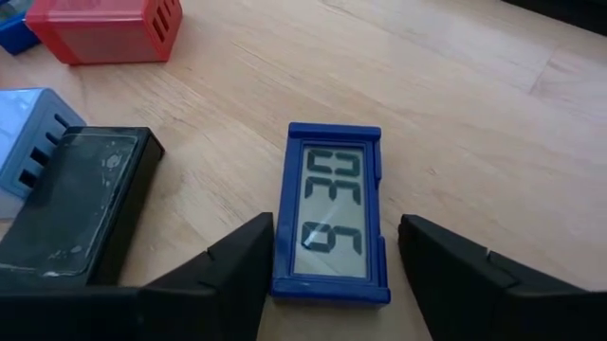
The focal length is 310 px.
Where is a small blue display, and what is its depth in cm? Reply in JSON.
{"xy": [334, 210], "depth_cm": 9.0}
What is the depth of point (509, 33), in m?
0.146
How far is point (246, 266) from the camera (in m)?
0.073
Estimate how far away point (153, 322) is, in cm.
3.8
